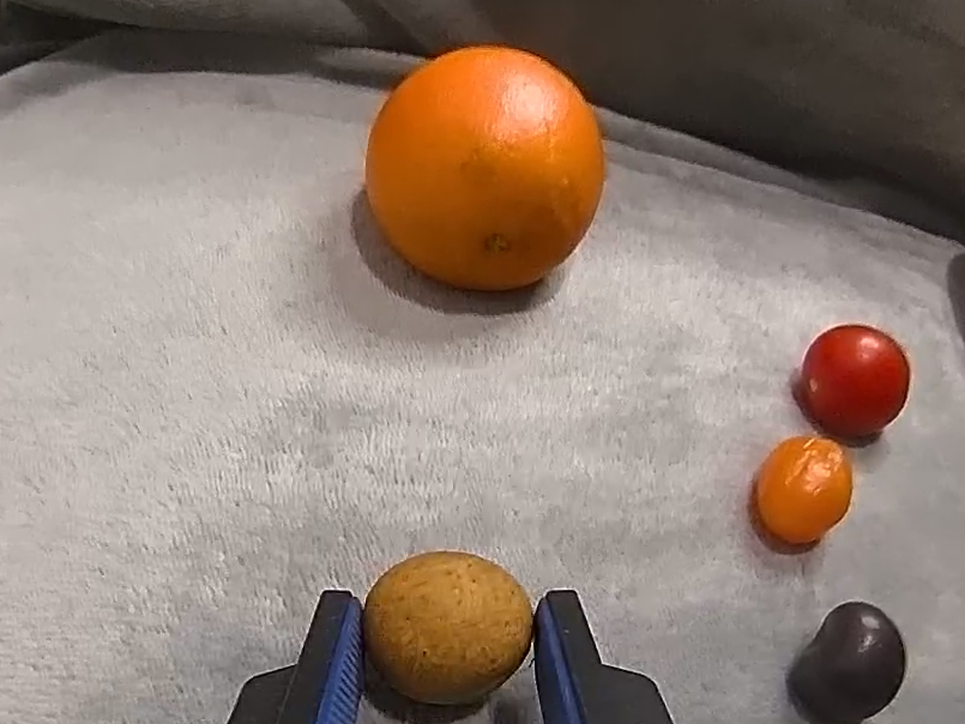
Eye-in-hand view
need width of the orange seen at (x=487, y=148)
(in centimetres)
around 6.0 cm
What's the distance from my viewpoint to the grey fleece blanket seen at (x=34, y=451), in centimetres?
around 13.8 cm
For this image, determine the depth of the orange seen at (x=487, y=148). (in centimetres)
around 16.2 cm
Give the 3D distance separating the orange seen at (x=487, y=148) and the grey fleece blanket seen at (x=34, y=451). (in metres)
around 0.121 m
